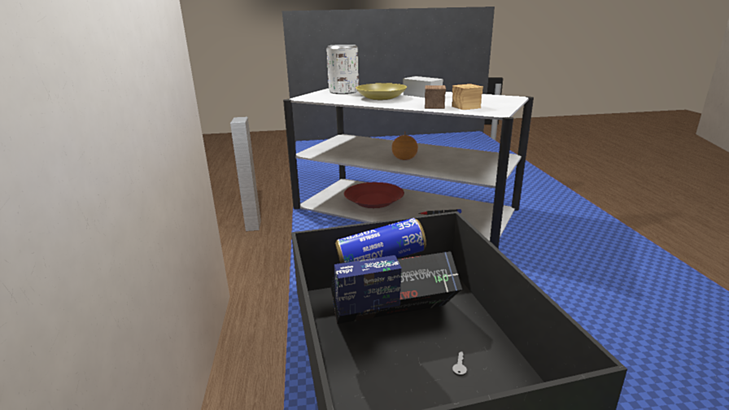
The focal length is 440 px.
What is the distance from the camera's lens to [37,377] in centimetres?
62.9

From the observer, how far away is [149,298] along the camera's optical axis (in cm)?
105.6

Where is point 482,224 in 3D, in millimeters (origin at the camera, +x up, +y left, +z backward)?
(-44, -269, -1008)

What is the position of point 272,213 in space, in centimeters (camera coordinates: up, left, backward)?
(-5.5, 58.5, -280.9)

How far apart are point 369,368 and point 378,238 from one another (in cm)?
18.5

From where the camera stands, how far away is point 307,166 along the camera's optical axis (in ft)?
4.71

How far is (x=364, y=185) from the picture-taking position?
119.6 cm

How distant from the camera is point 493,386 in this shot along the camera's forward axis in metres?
0.57

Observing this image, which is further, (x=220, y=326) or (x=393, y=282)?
(x=220, y=326)

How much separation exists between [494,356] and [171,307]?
92.3 cm

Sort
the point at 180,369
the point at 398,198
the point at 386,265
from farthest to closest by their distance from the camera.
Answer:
the point at 180,369, the point at 398,198, the point at 386,265

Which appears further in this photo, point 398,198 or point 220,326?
point 220,326

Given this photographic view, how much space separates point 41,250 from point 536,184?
1142mm

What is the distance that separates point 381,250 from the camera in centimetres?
66.2

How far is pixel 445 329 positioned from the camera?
0.68 m

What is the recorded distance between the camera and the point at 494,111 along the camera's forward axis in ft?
2.78

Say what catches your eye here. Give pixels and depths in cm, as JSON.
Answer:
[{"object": "can", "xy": [383, 242], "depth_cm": 66.3}, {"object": "plate", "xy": [373, 194], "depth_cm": 117.4}, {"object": "block", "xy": [434, 97], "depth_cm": 87.3}, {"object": "key", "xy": [460, 367], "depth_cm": 60.1}]

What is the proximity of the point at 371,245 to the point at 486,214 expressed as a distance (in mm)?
487
